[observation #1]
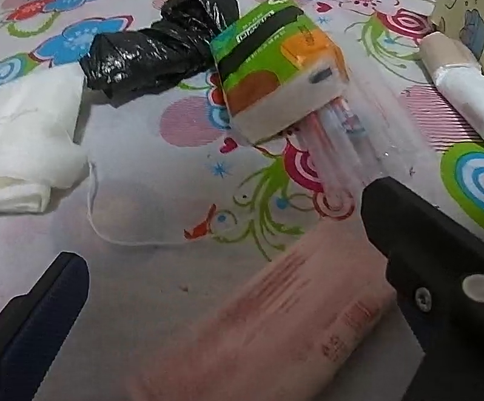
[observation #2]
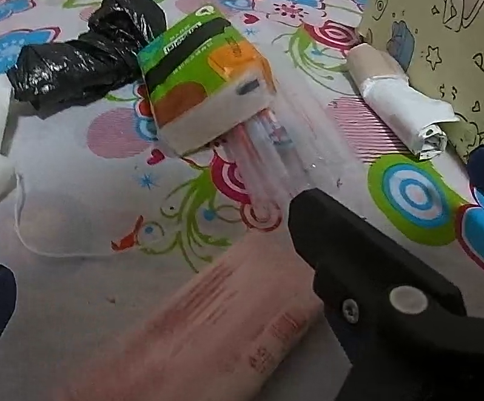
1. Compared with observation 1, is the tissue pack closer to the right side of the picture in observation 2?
No.
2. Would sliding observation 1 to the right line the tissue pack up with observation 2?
No.
